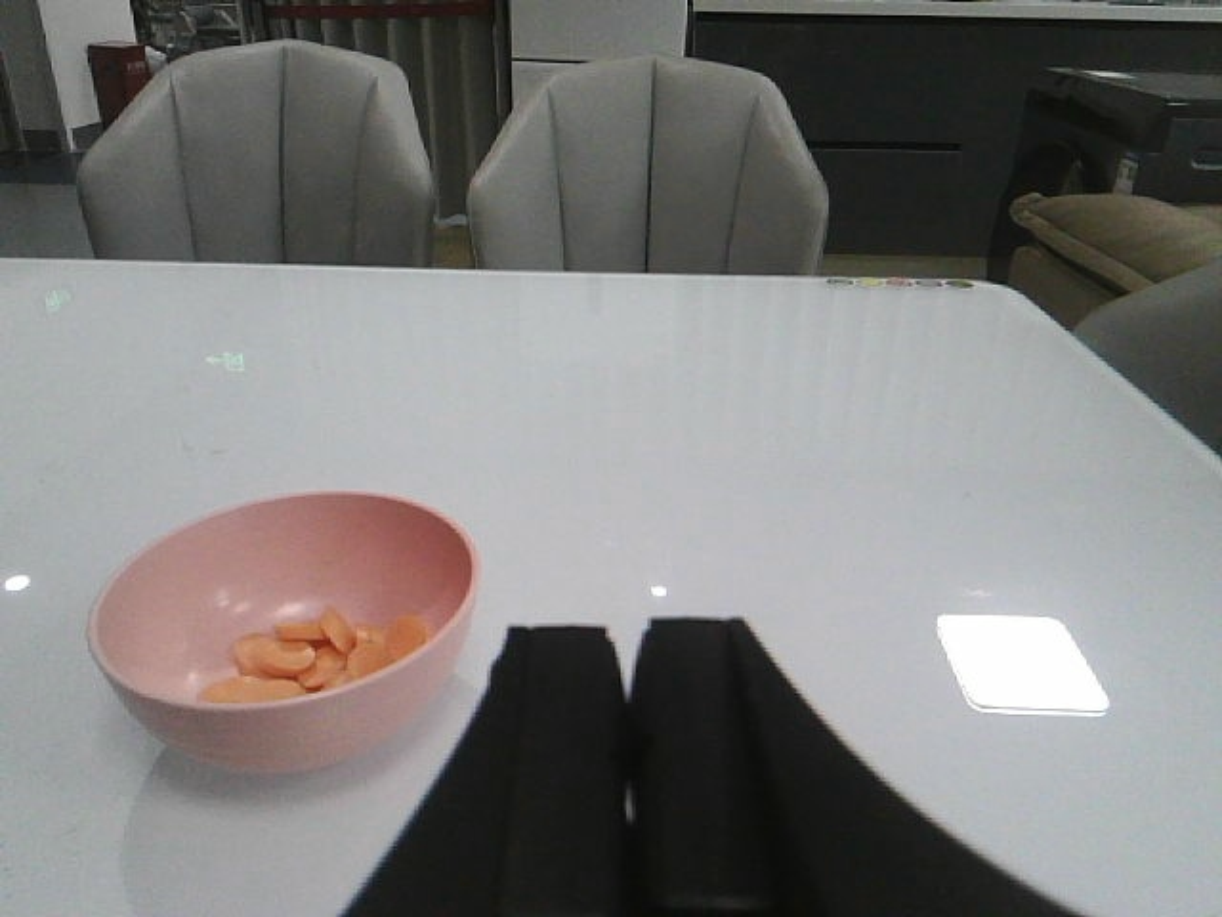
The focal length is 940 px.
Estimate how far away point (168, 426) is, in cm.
59.4
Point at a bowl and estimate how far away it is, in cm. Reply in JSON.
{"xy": [260, 564], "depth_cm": 39.4}
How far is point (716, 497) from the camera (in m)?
0.52
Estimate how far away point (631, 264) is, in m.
1.34
